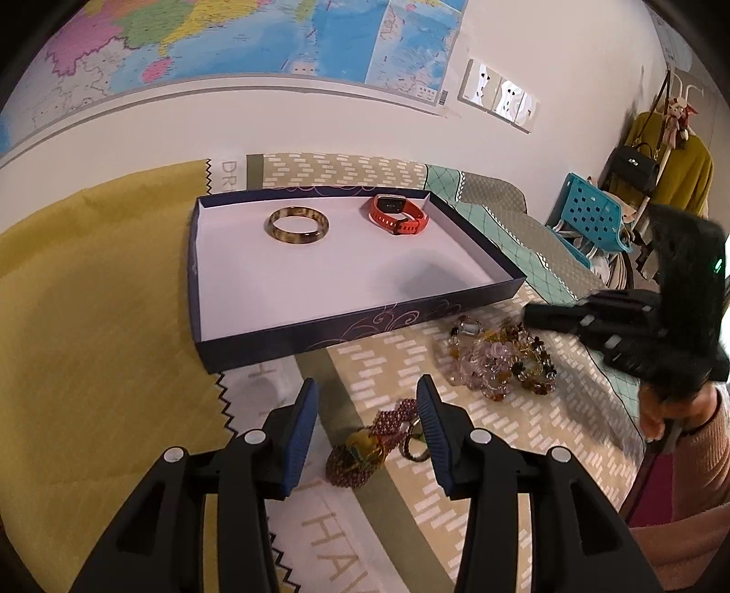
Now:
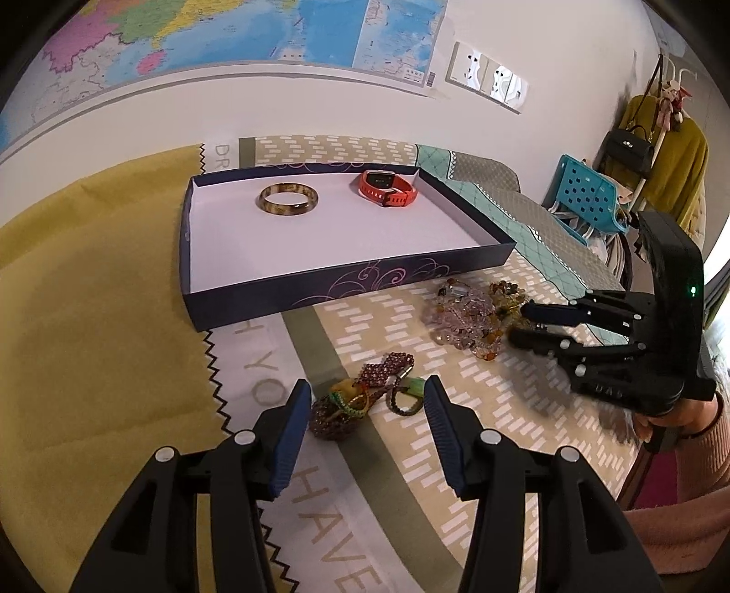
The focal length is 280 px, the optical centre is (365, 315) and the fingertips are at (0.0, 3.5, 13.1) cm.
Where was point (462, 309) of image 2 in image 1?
[473, 350]
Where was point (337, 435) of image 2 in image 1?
[354, 484]
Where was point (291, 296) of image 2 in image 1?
[305, 341]
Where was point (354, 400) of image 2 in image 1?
[371, 454]
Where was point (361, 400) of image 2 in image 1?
[377, 453]
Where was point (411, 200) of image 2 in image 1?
[422, 227]
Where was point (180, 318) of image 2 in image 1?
[190, 357]
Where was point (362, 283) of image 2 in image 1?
[376, 326]
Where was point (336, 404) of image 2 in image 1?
[353, 456]
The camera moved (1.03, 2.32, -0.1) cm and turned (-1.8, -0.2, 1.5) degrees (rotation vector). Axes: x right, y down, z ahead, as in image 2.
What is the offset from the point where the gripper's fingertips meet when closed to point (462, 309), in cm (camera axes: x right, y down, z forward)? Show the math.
Match in image 1: (473, 350)
Lens distortion: too large to triangulate
Depth by eye ≈ 20.1 cm
Right of the camera ≈ 7.2 cm
Down from the camera ≈ -0.4 cm
From the fingertips = (right, down, depth) - fingertips = (7.2, -0.4, 20.1) - (0.0, 3.5, 13.1) = (7.2, -3.9, 7.0) cm
Would closing now pinch that exact spot? no
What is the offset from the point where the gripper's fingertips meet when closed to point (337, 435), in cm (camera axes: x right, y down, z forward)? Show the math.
Match in image 1: (354, 484)
Lens distortion: too large to triangulate
Depth by eye ≈ 12.8 cm
Right of the camera ≈ -1.4 cm
Down from the camera ≈ 5.9 cm
From the fingertips = (right, down, depth) - fingertips = (-1.4, 5.9, 12.8) - (0.0, 3.5, 13.1) = (-1.4, 2.4, -0.3) cm
Would closing now pinch that exact spot? no
